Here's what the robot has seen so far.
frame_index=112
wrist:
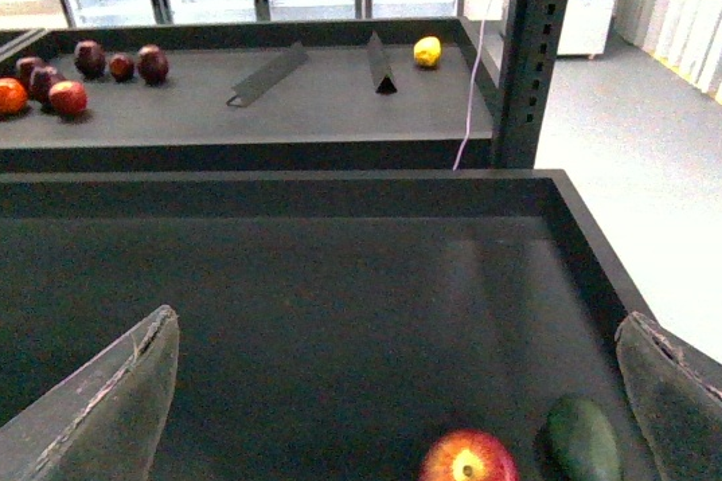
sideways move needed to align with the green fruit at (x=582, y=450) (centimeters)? 18.7 centimeters to the right
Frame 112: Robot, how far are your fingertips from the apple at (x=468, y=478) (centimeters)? 37.4 centimeters
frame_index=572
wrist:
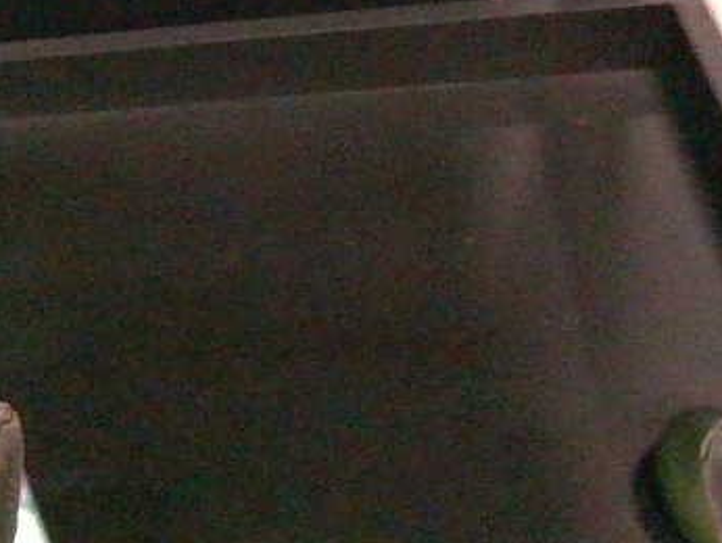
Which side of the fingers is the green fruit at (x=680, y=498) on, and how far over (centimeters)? 21.0 centimeters to the right
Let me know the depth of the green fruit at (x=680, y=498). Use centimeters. 46.7 centimeters
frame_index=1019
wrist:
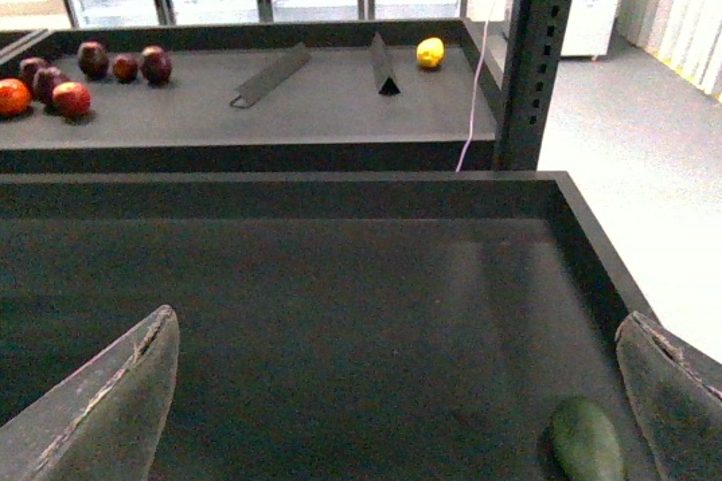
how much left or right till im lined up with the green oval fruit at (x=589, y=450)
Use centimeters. 19.2 centimeters to the right
